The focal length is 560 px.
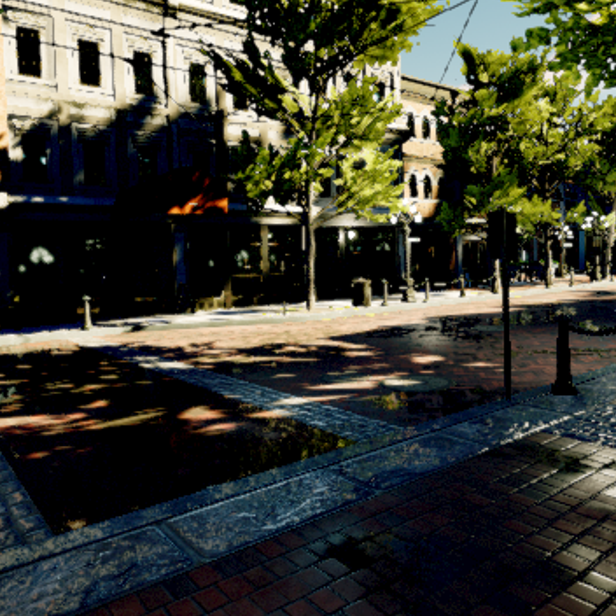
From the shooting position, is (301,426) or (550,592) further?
(301,426)

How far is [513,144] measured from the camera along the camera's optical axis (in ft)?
70.2

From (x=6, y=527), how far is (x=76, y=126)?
15.6 m

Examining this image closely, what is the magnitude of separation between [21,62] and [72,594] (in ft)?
57.1

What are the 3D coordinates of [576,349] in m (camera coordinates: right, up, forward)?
(4.77, -0.72, 9.50)

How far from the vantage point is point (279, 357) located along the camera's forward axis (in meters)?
10.2

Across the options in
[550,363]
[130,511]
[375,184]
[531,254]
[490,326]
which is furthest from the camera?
[531,254]

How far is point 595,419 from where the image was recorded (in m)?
5.02

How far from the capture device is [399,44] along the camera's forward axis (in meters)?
16.8

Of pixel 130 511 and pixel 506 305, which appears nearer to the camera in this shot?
pixel 130 511

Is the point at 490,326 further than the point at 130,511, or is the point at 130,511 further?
the point at 490,326

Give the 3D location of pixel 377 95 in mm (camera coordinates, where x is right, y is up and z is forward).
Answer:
(3058, 9213, 23553)

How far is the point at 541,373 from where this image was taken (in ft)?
25.3

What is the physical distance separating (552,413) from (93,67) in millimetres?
17302

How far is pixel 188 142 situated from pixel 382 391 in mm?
14542

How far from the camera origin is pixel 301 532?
11.0 ft

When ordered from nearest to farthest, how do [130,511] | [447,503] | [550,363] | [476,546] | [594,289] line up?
[476,546] < [447,503] < [130,511] < [550,363] < [594,289]

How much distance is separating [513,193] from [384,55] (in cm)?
833

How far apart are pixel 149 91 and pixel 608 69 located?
14.6 meters

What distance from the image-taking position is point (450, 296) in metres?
21.8

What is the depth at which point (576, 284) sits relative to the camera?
26.9 m

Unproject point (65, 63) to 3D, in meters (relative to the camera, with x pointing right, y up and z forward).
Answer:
(-7.02, 7.21, 16.91)

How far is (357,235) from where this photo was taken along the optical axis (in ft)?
76.3
